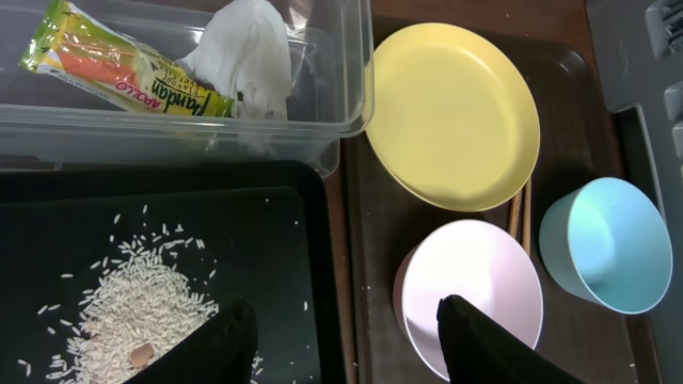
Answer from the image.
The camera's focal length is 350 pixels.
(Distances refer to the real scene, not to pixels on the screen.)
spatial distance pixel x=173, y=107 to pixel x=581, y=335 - 41.2 centimeters
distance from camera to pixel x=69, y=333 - 22.3 centimeters
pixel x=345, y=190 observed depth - 29.3 centimeters
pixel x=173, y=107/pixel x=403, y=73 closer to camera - pixel x=173, y=107
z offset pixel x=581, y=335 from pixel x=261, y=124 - 14.5 centimeters
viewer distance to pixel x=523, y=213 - 33.4 centimeters
